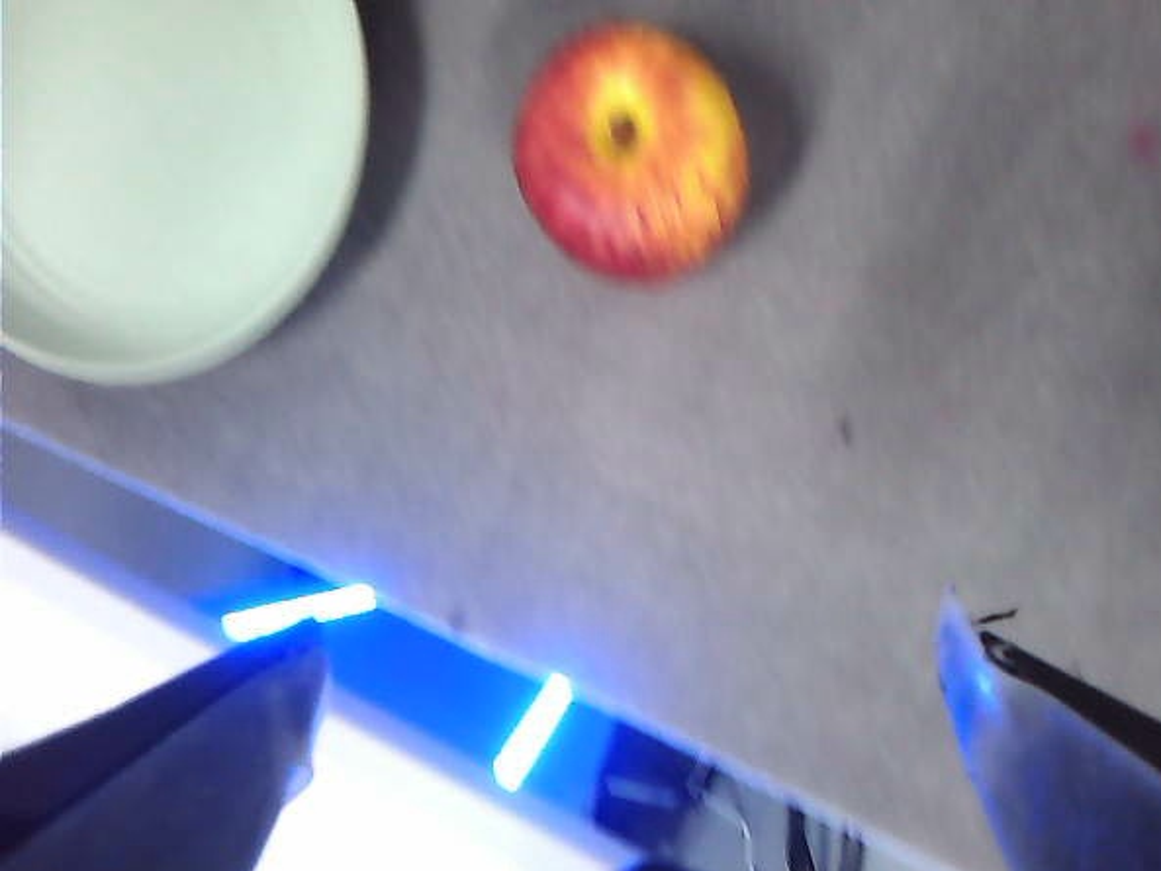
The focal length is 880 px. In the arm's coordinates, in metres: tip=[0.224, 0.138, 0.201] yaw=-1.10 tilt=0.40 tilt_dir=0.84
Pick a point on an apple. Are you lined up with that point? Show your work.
Apple: at (629, 136)
Going straight down, the gripper lands at: (716, 539)
Error right in the image ~ -0.024 m
Error up in the image ~ 0.125 m
Image right, in the arm's axes = (cos(yaw), sin(yaw)) = (cos(-1.10), sin(-1.10)) = (0.454, -0.891)
Image up, in the arm's axes = (-sin(yaw), cos(yaw)) = (0.891, 0.454)
Move = error right * image right + error up * image up = -0.024 * (0.454, -0.891) + 0.125 * (0.891, 0.454) = (0.100, 0.078) m
New position = tip + move = (0.224, 0.138) + (0.100, 0.078) = (0.324, 0.216) m
Length of the move = sqrt(0.100**2 + 0.078**2) = 0.127 m
Lined up (within 0.02 m)? 0.127 >= 0.02, so no
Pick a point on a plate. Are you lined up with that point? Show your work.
Plate: at (185, 136)
Going straight down, the gripper lands at: (716, 539)
Error right in the image ~ -0.205 m
Error up in the image ~ 0.150 m
Image right, in the arm's axes = (cos(yaw), sin(yaw)) = (cos(-1.10), sin(-1.10)) = (0.454, -0.891)
Image up, in the arm's axes = (-sin(yaw), cos(yaw)) = (0.891, 0.454)
Move = error right * image right + error up * image up = -0.205 * (0.454, -0.891) + 0.150 * (0.891, 0.454) = (0.041, 0.251) m
New position = tip + move = (0.224, 0.138) + (0.041, 0.251) = (0.265, 0.389) m
Length of the move = sqrt(0.041**2 + 0.251**2) = 0.254 m
Lined up (within 0.02 m)? 0.254 >= 0.02, so no
